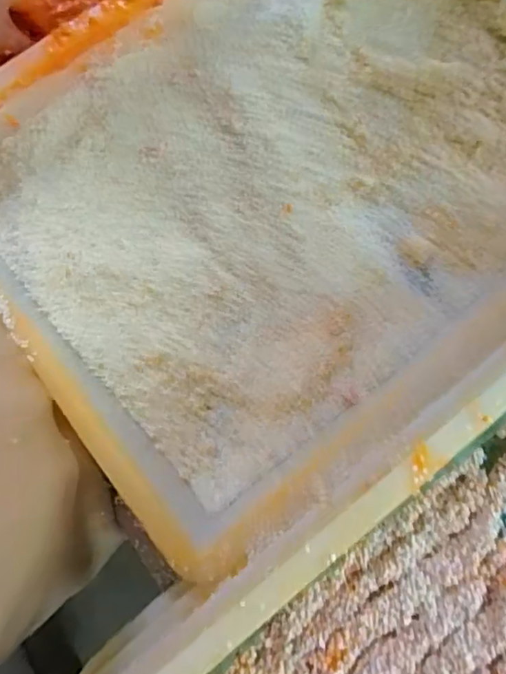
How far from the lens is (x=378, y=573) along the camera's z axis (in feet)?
1.089

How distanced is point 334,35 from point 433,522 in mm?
418

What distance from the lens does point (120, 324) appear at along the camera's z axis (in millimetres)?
497

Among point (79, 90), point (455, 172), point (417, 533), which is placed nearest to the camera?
point (417, 533)

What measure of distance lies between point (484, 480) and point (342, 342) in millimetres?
198

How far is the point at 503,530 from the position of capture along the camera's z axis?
34.3cm

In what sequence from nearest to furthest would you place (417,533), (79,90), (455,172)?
(417,533)
(79,90)
(455,172)

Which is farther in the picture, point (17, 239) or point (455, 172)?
point (455, 172)

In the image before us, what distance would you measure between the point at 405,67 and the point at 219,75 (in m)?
0.176

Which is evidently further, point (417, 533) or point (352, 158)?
point (352, 158)

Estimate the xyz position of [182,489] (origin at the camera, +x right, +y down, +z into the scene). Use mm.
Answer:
(-63, 132, 511)

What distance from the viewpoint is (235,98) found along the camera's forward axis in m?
0.482

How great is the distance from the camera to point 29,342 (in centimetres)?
42.4

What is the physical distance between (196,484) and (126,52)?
397mm

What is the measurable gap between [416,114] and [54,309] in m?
0.387

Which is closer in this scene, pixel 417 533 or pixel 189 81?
pixel 417 533

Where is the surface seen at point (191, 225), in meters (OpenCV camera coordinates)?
(-0.060, -0.113, 0.522)

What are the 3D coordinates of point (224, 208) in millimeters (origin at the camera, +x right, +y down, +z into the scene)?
(-28, -129, 518)

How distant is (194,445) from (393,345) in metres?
0.209

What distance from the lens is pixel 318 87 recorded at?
49.1 centimetres

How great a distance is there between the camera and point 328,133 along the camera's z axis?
512 millimetres

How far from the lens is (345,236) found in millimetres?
530

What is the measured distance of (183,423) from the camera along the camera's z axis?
0.525m
